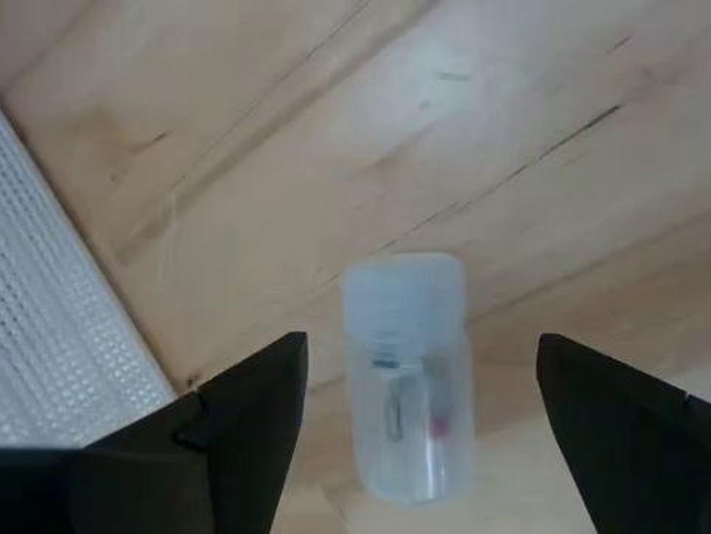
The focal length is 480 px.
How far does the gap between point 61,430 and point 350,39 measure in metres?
0.14

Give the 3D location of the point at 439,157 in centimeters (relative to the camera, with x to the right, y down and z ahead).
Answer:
(2.2, -2.9, 12.8)

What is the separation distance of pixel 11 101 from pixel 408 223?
0.16m

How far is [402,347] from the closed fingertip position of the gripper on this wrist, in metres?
0.02

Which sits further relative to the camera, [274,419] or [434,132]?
[434,132]

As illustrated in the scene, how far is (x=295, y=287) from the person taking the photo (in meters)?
0.16

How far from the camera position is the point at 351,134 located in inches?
5.37

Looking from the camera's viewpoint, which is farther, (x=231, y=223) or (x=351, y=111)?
(x=231, y=223)

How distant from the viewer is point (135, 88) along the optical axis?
162 mm

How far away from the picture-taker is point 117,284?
19.2 centimetres

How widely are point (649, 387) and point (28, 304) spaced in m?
0.17

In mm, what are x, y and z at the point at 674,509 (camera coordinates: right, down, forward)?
(43, 33, 63)

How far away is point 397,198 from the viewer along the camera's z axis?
136 mm

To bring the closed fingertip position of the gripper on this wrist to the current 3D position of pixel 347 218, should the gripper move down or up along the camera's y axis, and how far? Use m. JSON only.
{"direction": "up", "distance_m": 0.034}

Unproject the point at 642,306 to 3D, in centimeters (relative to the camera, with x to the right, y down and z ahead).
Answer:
(7.2, 1.0, 11.8)

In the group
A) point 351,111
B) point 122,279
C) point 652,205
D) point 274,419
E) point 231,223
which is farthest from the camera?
point 122,279

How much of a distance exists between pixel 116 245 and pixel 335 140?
10.2 cm

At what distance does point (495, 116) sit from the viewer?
12.0cm

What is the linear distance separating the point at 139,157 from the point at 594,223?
0.15 metres

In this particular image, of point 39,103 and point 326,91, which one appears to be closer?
point 326,91

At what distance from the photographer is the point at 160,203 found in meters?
0.17

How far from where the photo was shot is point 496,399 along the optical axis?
142 mm

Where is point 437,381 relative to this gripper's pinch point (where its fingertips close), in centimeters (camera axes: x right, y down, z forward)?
(0.6, 1.1, 1.9)

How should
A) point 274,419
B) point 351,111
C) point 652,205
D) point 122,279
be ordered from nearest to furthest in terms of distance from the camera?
point 274,419, point 652,205, point 351,111, point 122,279

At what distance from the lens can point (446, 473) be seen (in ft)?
0.44

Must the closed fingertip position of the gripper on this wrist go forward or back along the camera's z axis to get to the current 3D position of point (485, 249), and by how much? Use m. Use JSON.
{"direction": "forward", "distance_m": 0.022}

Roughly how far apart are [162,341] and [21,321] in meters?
0.05
